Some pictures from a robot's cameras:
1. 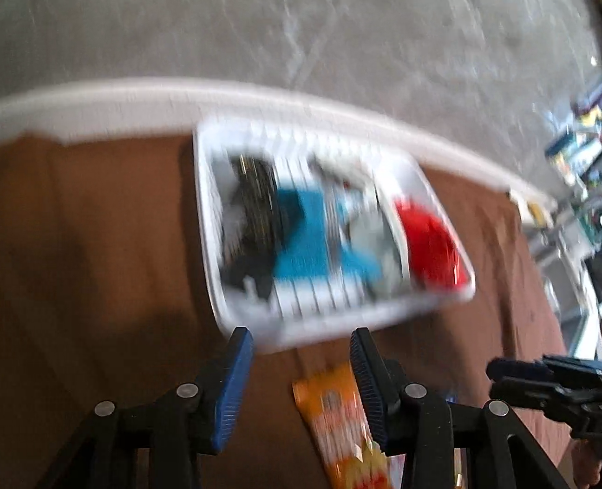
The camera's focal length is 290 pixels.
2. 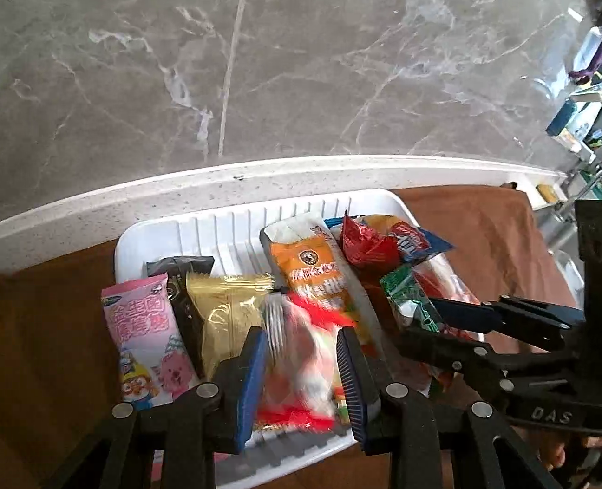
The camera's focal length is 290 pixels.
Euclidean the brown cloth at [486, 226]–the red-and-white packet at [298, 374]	42.6 cm
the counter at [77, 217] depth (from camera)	18.0 cm
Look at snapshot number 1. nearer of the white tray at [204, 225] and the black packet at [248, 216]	the white tray
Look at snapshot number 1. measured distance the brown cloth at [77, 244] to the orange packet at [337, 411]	23.1 cm
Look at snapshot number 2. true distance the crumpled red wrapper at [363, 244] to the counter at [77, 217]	23.5 cm
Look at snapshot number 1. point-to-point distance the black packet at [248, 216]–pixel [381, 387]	16.7 cm
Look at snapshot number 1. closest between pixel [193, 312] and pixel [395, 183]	pixel [193, 312]
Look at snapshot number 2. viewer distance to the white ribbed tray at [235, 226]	25.5 cm
